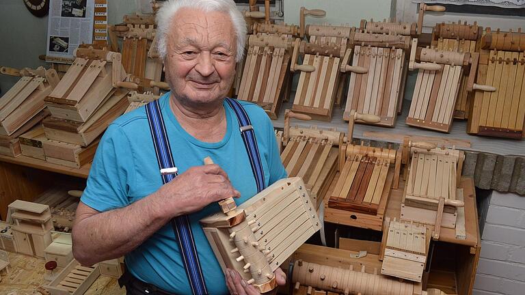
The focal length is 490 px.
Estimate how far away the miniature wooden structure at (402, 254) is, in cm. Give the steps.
Opposite edges: (409, 222), (397, 277)
True span ≈ 29.9 cm
Span in pixels = √((409 - 397)² + (277 - 222)²) = 56 px
Depth = focal length × true span / span in pixels = 490 × 29.9 / 56 = 261.6 cm
